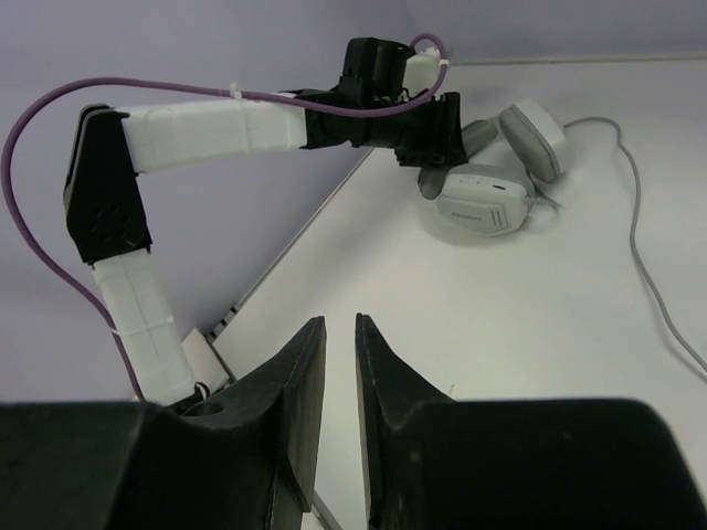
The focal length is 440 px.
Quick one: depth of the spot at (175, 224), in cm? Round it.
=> 73 cm
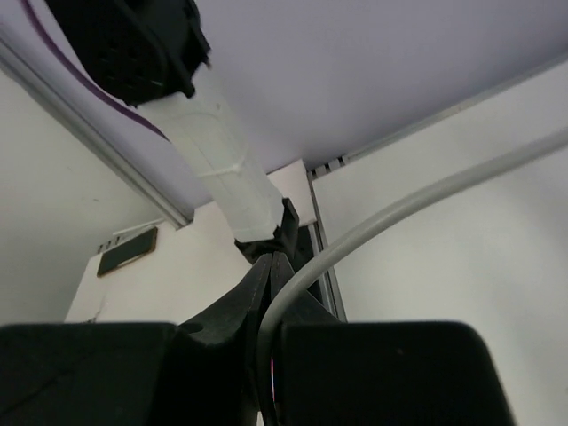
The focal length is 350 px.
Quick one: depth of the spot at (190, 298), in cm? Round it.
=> 61 cm
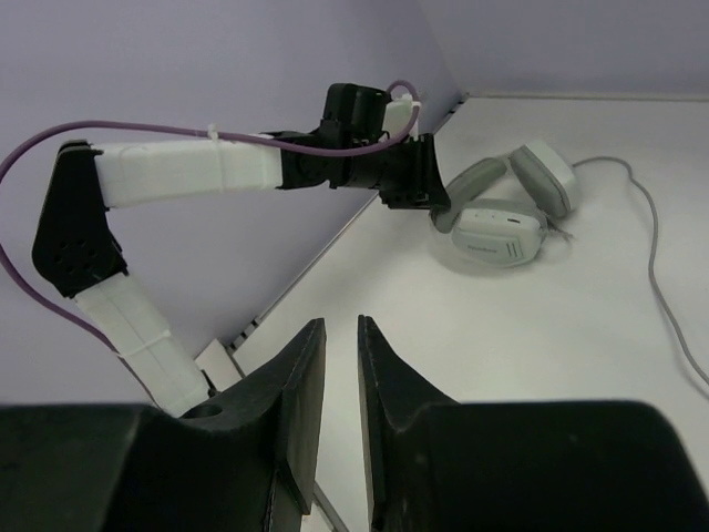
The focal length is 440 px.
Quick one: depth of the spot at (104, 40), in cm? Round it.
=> 59 cm
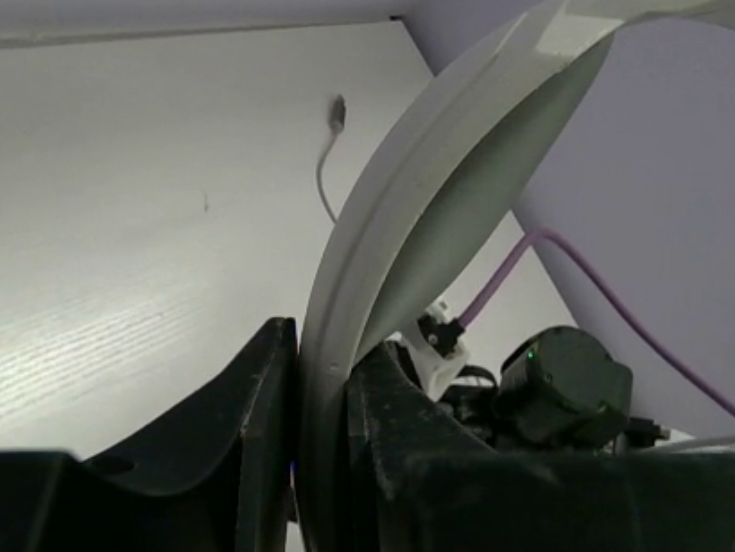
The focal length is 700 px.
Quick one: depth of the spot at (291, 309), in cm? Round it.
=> 68 cm
